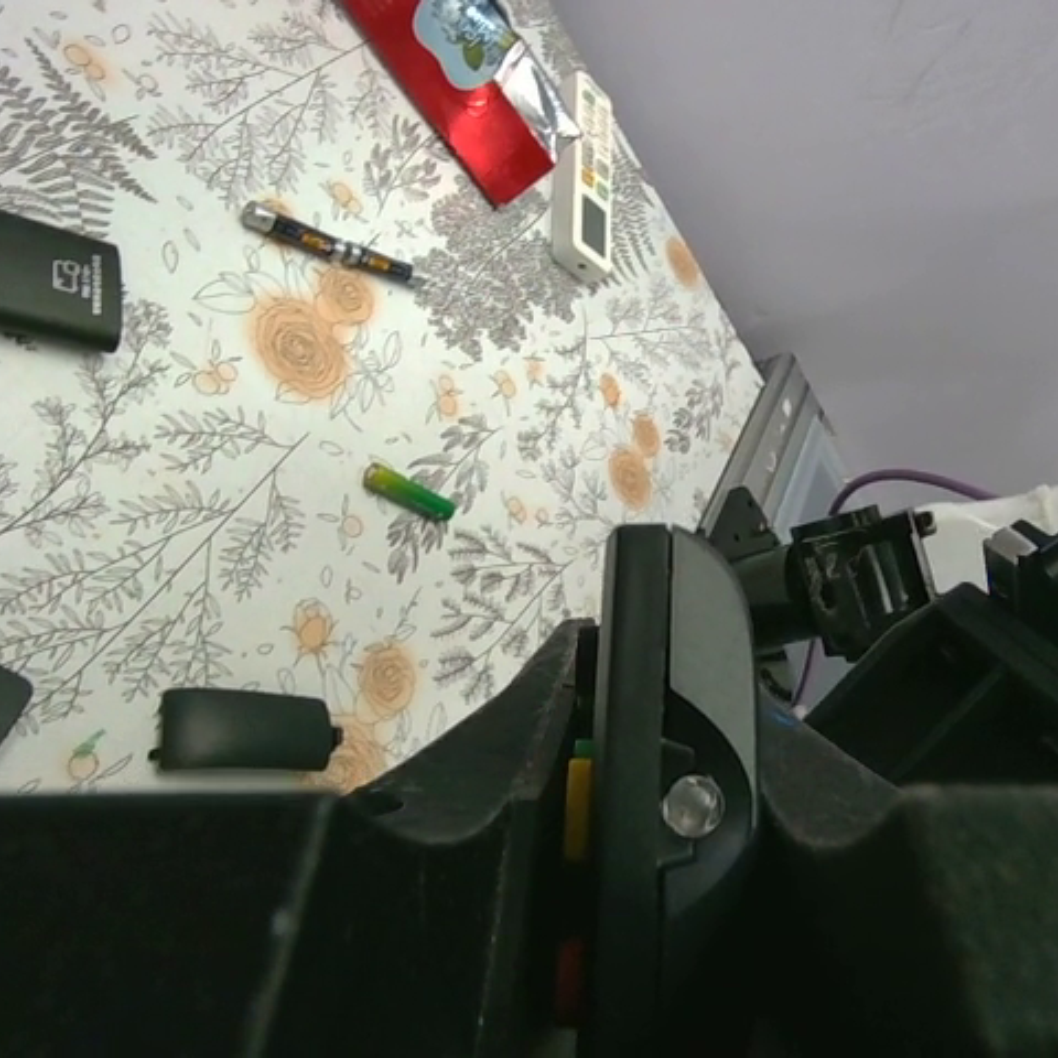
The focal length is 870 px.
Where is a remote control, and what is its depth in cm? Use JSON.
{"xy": [585, 166], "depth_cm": 53.5}
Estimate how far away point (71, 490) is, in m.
0.272
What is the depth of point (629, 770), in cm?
7.3
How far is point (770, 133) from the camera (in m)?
0.646
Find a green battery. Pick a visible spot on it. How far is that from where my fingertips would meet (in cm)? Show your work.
Where the fingertips would meet: pixel (645, 641), depth ~ 14.9 cm
Green battery: pixel (393, 486), depth ~ 36.8 cm
Forward = object depth - fingertip depth = 36.8 - 14.9 = 21.9 cm
Right of the fingertips ~ -10.9 cm
Down from the fingertips ~ -4.0 cm
Distance = sqrt(forward**2 + right**2 + down**2) = sqrt(21.9**2 + (-10.9)**2 + (-4.0)**2) = 24.8 cm
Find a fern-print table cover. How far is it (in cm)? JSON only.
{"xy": [173, 527], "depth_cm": 29.6}
